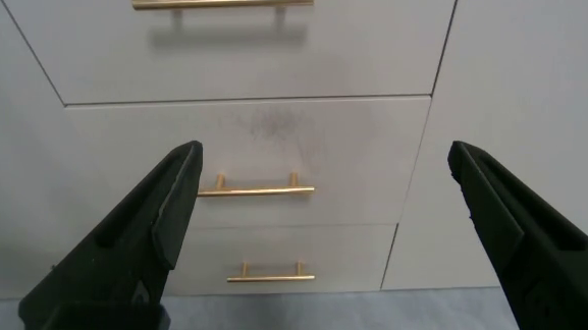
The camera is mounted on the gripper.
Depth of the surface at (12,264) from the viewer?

About 584 mm.

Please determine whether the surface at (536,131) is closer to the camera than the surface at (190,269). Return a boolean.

True

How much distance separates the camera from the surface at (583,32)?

289 mm from the camera.

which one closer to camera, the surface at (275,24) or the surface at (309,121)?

Should be the surface at (275,24).

